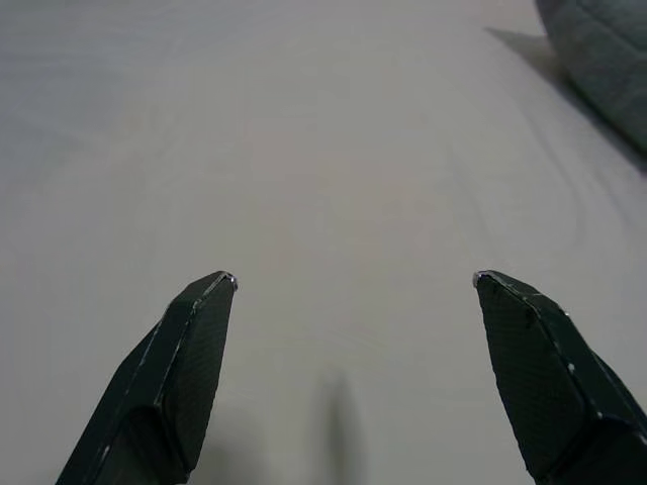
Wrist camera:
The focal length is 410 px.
Q1. Where in the image do you see the pillow, and how far from the camera (in mm)? If something is missing from the image, reply 'not visible'.
A1. column 602, row 52, 408 mm

